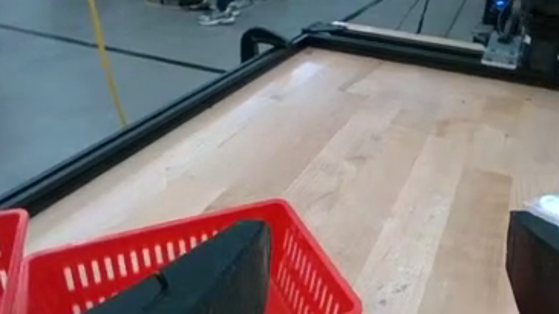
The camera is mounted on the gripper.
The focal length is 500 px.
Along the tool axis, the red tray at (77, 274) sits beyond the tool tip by 140 mm.
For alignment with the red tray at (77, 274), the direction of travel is left.
